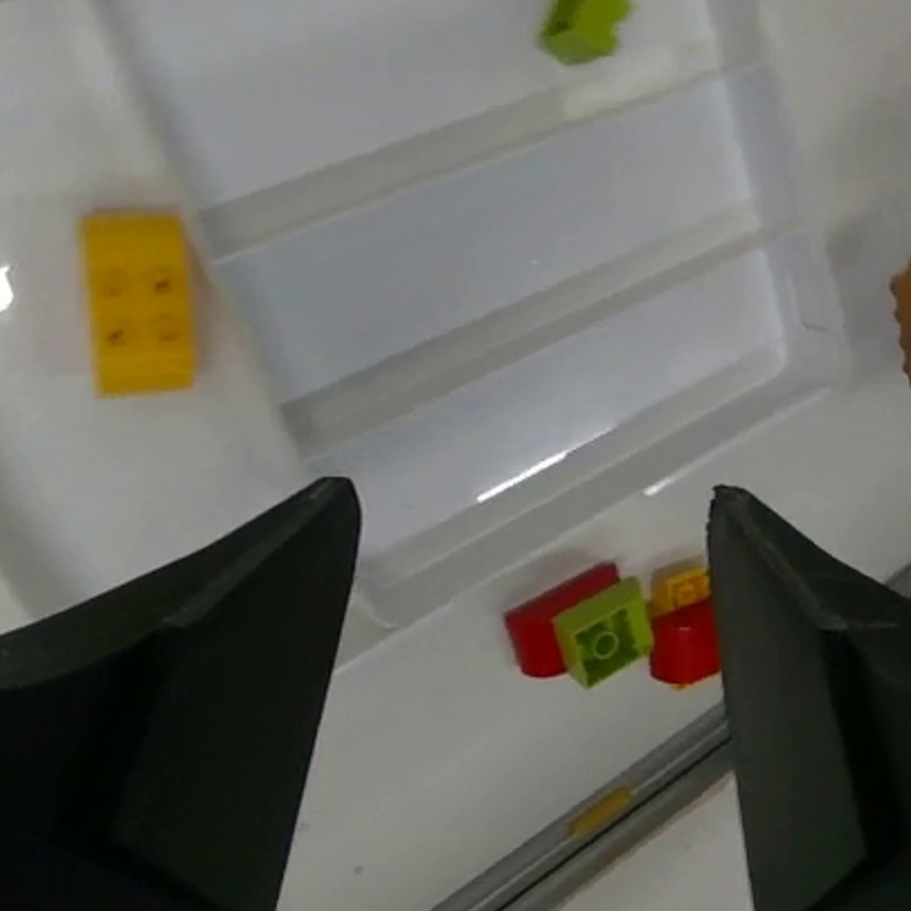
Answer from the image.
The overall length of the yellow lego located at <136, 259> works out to 61 mm.
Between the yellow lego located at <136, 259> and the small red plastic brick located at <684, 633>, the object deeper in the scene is the small red plastic brick.
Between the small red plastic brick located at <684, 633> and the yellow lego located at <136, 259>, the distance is 299 mm.
